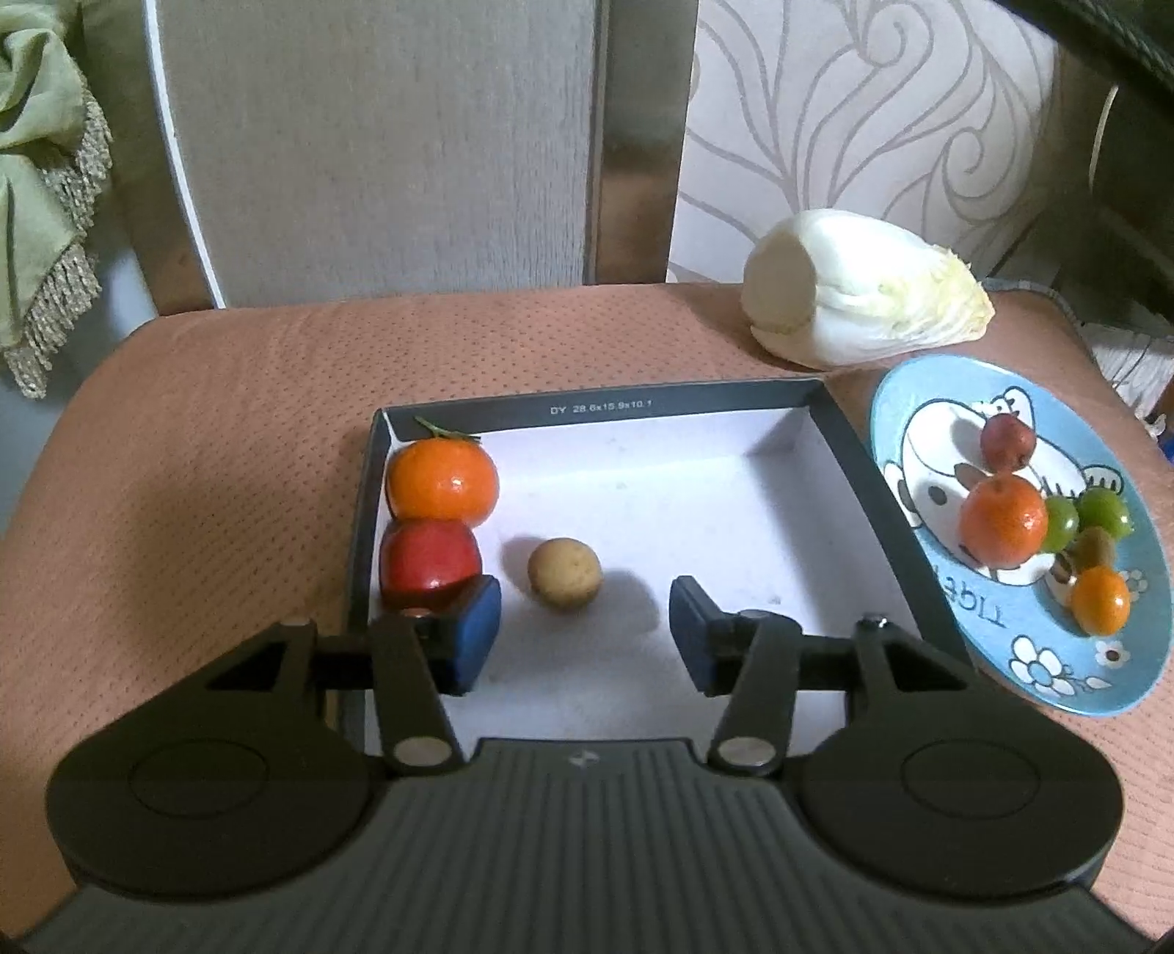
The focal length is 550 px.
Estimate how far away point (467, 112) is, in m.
0.270
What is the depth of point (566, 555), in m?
0.164
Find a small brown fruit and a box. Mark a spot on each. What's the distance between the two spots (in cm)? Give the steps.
Small brown fruit: pixel (566, 573), depth ≈ 16.2 cm
Box: pixel (852, 470), depth ≈ 18.4 cm
Difference in the image plane ≈ 10.7 cm
Depth difference = 18.4 − 16.2 = 2.2 cm
Total distance = √(difference in the image plane² + depth difference²) = √(10.7² + 2.2²) = 10.9 cm
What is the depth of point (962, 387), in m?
0.242
